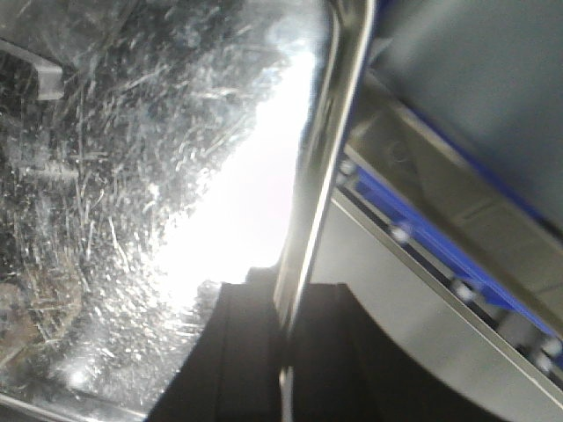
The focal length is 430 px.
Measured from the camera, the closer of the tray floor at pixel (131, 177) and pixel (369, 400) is pixel (369, 400).
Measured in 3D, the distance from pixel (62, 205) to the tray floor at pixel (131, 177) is 3.1 cm.
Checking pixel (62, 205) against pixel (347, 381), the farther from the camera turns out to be pixel (62, 205).
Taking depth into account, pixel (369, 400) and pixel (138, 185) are 11.6 cm apart.
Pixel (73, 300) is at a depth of 16.6 cm.
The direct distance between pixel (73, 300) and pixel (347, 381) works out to 12.9 cm.
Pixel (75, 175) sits 16.2 cm from the camera.
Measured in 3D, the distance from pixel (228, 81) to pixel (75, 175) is 6.7 cm.
